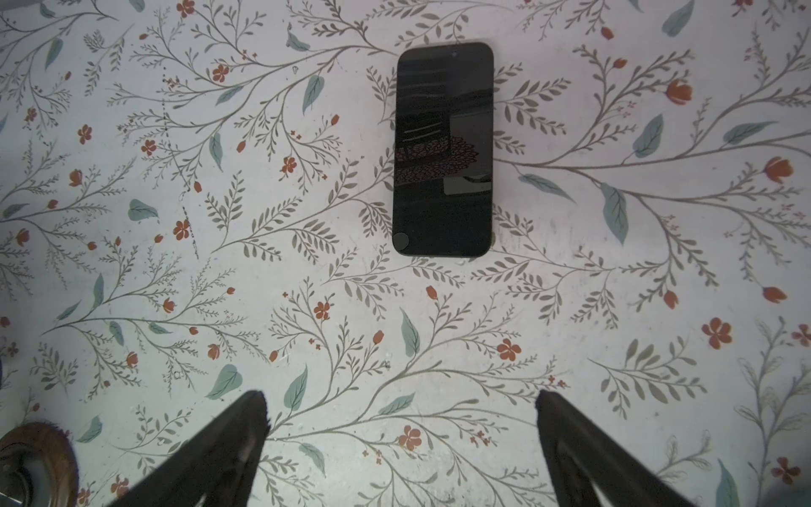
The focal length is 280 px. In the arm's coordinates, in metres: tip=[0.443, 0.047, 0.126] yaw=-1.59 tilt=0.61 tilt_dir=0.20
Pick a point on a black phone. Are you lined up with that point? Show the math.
Black phone: pixel (443, 117)
Going straight down, the gripper lands at: (427, 345)
Error right in the picture ≈ 0.015 m
Error up in the picture ≈ 0.157 m
Picture right, in the arm's axes = (cos(yaw), sin(yaw)) = (cos(-1.59), sin(-1.59)) = (-0.019, -1.000)
Picture up, in the arm's axes = (-sin(yaw), cos(yaw)) = (1.000, -0.019)
Move = error right × picture right + error up × picture up = 0.015 × (-0.019, -1.000) + 0.157 × (1.000, -0.019) = (0.157, -0.018) m
Target = tip + move = (0.443, 0.047) + (0.157, -0.018) = (0.600, 0.029) m
Length of the move = √(0.157² + (-0.018)²) = 0.158 m
Lined up (within 0.02 m)? 0.158 ≥ 0.02, so no
